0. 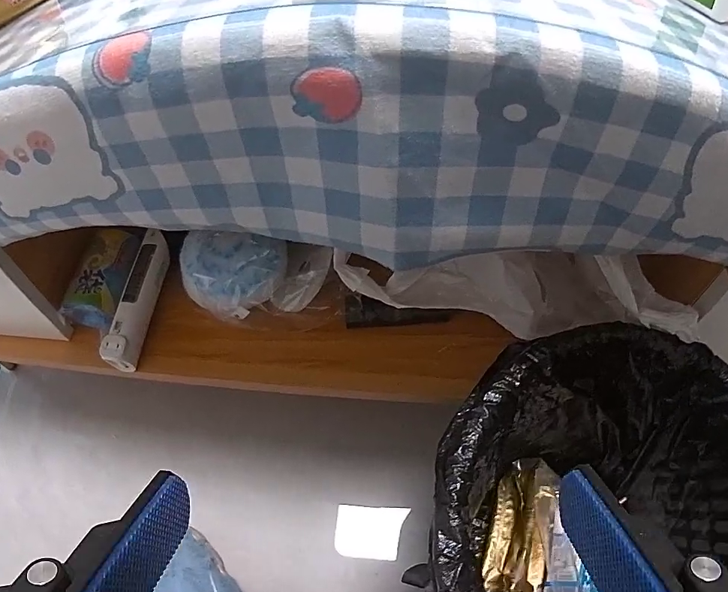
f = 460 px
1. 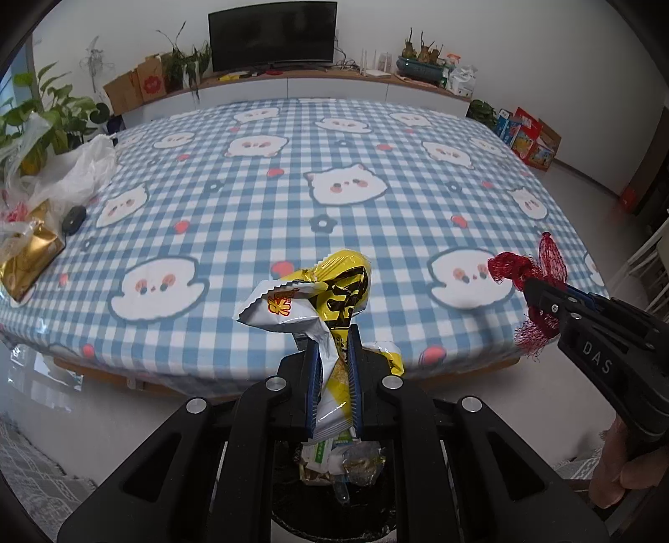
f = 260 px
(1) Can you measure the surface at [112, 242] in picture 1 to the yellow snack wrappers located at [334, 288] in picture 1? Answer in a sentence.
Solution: I get 32.3 cm.
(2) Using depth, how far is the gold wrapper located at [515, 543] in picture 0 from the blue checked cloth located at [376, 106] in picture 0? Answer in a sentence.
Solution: I get 40.2 cm.
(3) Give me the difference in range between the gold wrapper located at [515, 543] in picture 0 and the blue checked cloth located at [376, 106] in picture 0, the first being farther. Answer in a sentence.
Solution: The gold wrapper located at [515, 543] in picture 0 is 23.1 cm farther back.
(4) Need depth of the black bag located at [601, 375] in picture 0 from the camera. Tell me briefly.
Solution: 31.4 cm or so.
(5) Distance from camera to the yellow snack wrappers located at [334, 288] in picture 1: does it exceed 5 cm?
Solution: Yes.
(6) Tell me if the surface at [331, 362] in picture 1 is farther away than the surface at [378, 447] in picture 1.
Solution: No.
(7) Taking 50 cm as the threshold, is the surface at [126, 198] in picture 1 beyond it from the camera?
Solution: No.
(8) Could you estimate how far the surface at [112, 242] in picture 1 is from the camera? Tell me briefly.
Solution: Approximately 24.7 cm.
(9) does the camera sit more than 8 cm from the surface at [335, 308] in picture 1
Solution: Yes.
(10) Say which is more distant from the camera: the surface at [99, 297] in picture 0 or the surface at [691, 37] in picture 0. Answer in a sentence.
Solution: The surface at [99, 297] in picture 0 is deeper.
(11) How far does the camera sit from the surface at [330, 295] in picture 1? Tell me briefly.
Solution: Depth: 11.8 cm.
